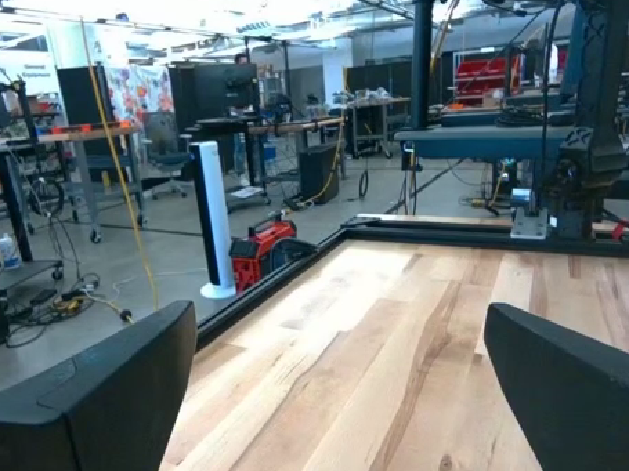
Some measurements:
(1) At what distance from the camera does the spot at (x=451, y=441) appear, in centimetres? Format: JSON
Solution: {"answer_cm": 33.9}
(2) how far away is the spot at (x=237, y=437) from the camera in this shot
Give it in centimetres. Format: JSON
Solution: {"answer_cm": 36.1}
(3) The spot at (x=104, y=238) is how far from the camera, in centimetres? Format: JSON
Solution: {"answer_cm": 371.0}
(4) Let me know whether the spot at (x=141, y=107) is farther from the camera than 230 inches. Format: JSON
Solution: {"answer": false}
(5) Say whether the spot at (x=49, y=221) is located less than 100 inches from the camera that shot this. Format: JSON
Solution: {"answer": false}
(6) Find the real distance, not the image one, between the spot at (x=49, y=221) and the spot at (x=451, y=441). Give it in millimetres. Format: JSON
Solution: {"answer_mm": 4142}
